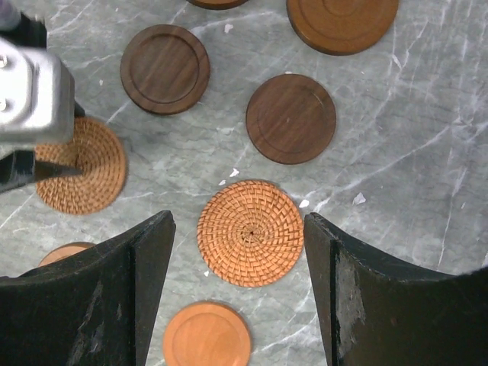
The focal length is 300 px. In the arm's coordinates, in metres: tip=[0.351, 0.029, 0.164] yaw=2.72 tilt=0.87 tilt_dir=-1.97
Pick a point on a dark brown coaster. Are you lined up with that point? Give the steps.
Dark brown coaster: at (165, 65)
Where the gripper would land, going straight down: (249, 196)
Gap right in the image ≈ -0.085 m
Gap up in the image ≈ 0.129 m
Image right, in the arm's axes = (cos(yaw), sin(yaw)) = (cos(2.72), sin(2.72)) = (-0.912, 0.409)
Image up, in the arm's axes = (-sin(yaw), cos(yaw)) = (-0.409, -0.912)
Move = gap right * image right + gap up * image up = -0.085 * (-0.912, 0.409) + 0.129 * (-0.409, -0.912) = (0.025, -0.152) m
Goal = tip + move = (0.351, 0.029) + (0.025, -0.152) = (0.376, -0.123) m
Distance to move = sqrt(0.025^2 + (-0.152)^2) = 0.154 m
Lined up (within 0.02 m)? 0.154 >= 0.02, so no
